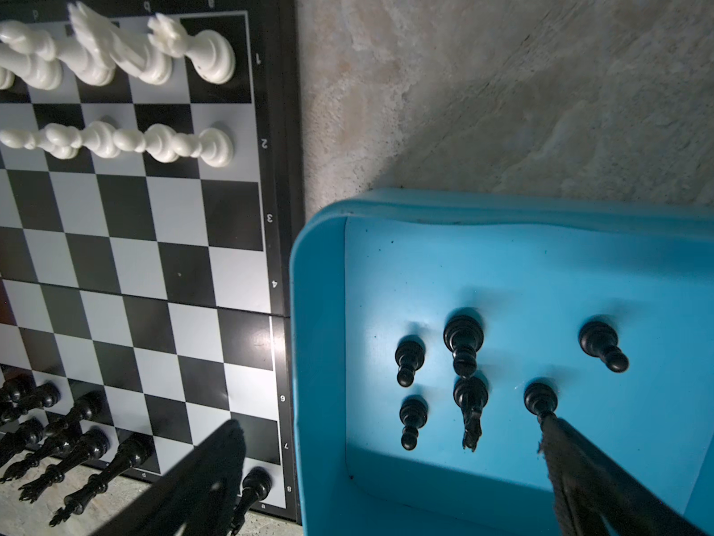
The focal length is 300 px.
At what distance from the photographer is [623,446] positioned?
14.0 cm

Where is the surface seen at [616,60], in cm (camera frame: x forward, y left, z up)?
(10.5, -10.1, 7.6)

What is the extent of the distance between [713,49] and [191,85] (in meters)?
0.211

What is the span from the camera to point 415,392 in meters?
0.169

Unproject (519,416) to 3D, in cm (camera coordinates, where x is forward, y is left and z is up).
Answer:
(15.3, -8.7, -7.4)

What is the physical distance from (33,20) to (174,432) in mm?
220

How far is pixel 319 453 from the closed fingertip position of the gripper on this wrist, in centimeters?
6.9

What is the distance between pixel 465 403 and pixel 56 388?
27.8 cm

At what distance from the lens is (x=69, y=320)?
0.214 metres

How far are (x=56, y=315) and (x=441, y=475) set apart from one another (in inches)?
10.17

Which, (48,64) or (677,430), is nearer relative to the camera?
(677,430)

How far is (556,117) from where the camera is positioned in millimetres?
116

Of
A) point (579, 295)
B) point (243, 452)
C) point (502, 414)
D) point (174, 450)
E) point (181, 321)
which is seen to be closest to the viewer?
point (243, 452)

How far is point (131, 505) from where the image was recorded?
0.067 meters

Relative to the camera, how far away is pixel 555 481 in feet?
0.269

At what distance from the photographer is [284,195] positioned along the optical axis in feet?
0.485

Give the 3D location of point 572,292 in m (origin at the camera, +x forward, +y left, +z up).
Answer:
(0.129, -0.100, -0.010)

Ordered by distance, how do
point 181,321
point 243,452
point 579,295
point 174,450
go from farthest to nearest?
point 174,450 → point 181,321 → point 579,295 → point 243,452

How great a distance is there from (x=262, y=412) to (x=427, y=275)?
4.93 inches

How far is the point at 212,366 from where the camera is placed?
18.9 centimetres

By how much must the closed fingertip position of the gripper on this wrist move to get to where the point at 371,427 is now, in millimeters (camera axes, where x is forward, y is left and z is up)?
(90, 0, -41)

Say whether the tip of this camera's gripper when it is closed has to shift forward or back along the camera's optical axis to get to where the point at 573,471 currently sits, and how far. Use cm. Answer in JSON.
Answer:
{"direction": "back", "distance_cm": 2.2}

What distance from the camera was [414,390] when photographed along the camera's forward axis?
0.168 m

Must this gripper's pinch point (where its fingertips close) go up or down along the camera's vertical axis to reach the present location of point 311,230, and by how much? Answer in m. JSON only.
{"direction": "up", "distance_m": 0.060}

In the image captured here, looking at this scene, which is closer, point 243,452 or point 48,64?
point 243,452

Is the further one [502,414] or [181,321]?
[181,321]

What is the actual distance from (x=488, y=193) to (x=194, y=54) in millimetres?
132
